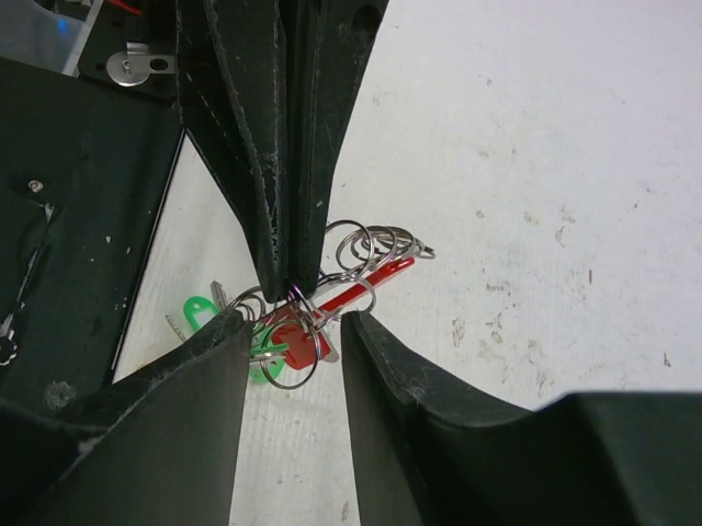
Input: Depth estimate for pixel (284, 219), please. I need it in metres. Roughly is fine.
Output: 0.13 metres or so.
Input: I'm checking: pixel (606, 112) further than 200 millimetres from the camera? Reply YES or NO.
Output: YES.
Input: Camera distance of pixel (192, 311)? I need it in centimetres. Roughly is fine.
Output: Close to 30 centimetres.
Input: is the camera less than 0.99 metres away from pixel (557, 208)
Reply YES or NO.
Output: YES.
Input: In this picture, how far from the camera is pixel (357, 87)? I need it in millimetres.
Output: Around 128 millimetres.
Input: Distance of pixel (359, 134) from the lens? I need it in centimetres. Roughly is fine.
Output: 38 centimetres, roughly.
